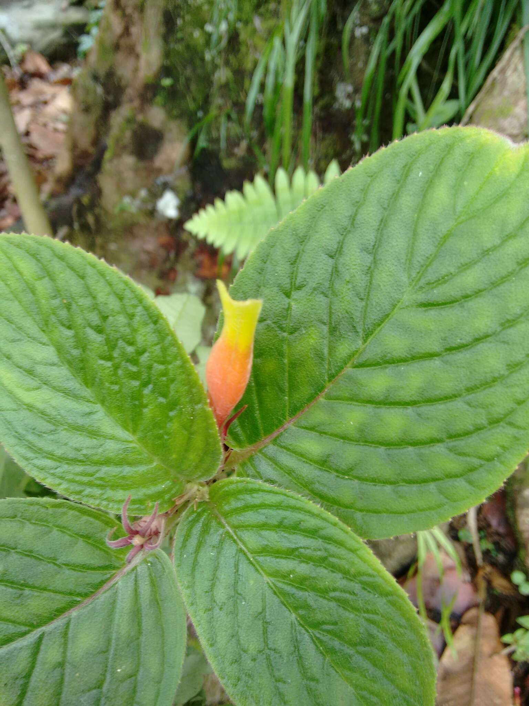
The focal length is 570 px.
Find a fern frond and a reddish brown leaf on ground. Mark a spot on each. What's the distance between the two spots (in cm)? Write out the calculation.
Fern frond: at (255, 210), depth ≈ 22.7 cm
Reddish brown leaf on ground: at (444, 586), depth ≈ 21.3 cm
Gap across the image ≈ 15.9 cm
Depth gap = 22.7 - 21.3 = 1.4 cm
Distance = sqrt(gap across the image^2 + depth gap^2) = sqrt(15.9^2 + 1.4^2) = 16.0 cm
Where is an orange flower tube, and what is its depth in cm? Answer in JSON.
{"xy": [231, 354], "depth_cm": 10.5}
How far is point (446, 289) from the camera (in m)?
0.107
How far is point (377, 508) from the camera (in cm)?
11.3
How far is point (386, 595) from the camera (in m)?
0.105
